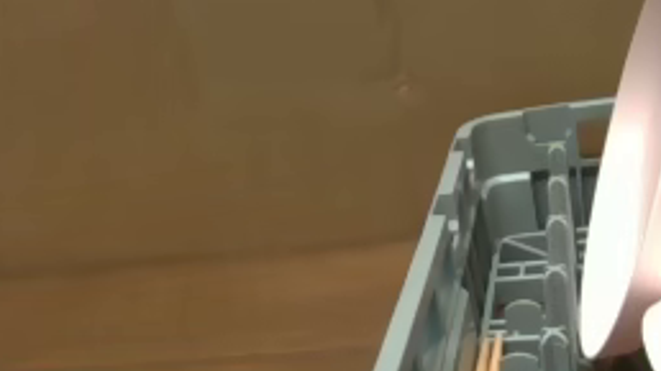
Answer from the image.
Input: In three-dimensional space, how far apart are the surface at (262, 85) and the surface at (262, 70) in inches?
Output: 0.4 in
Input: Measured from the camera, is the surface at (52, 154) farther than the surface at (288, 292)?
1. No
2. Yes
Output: 2
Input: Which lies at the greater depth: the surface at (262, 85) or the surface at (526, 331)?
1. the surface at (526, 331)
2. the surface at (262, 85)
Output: 2
